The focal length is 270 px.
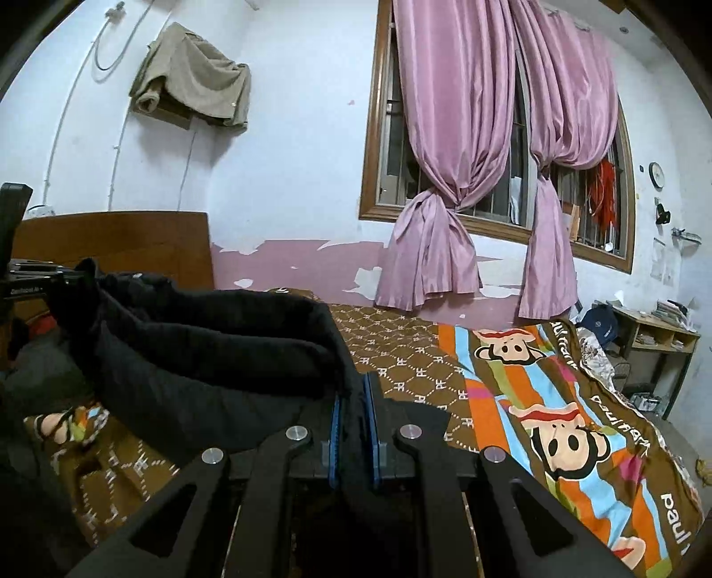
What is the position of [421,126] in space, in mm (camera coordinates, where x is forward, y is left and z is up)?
(1035, -322, 849)

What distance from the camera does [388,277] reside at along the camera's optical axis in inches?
50.33

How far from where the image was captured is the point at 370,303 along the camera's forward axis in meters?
1.38

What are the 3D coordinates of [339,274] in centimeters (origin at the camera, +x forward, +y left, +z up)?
(136.6, 6.2, 17.0)

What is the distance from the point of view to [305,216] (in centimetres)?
131.7

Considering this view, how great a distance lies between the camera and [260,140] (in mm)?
1238

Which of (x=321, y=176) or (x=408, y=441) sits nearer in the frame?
(x=408, y=441)

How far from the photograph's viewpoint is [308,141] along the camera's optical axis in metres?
1.21

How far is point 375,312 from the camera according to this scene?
1.22 metres

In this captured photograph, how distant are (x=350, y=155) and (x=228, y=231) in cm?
79.1

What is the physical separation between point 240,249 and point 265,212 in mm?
259

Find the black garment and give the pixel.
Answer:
(214,347)

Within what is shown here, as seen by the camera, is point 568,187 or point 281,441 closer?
point 281,441

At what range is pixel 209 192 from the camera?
1355 millimetres

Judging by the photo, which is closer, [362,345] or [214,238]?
[362,345]

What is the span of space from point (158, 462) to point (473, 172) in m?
1.47

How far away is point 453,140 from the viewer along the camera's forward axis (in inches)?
40.86

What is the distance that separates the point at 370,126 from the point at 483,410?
131.0cm
